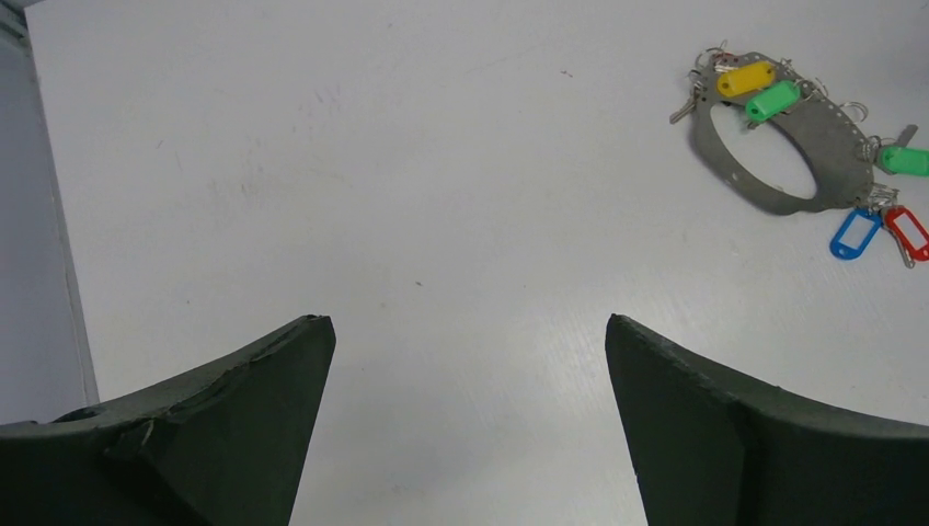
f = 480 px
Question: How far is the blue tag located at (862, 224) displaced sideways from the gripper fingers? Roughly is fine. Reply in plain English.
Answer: The sideways correction needed to align the end effector with the blue tag located at (862, 224) is 32 centimeters right.

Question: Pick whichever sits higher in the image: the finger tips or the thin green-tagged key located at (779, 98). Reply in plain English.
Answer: The thin green-tagged key located at (779, 98) is higher in the image.

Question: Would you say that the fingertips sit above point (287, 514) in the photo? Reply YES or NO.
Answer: YES.

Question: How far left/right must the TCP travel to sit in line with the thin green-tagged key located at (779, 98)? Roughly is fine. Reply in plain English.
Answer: Lining my fingers up with the thin green-tagged key located at (779, 98) takes a sideways move of 26 centimeters right.

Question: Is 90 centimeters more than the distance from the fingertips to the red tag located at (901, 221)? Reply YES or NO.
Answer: YES

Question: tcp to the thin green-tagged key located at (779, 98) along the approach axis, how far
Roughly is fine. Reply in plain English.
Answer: In the gripper's forward direction, the gap from the tips to the thin green-tagged key located at (779, 98) measures 28 centimeters.

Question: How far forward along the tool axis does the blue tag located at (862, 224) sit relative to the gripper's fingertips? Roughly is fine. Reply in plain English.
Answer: In the gripper's forward direction, the gap from the tips to the blue tag located at (862, 224) measures 19 centimeters.

